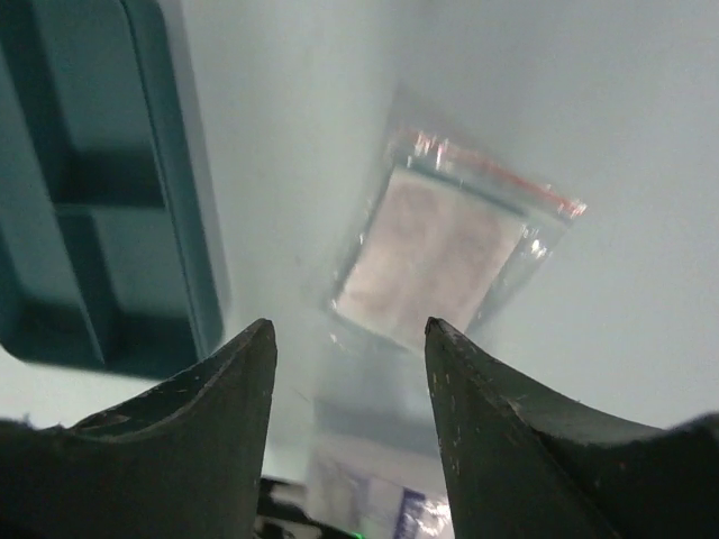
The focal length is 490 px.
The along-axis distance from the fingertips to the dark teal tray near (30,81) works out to 14.5 cm.
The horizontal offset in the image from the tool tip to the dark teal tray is 16.1 cm to the left.
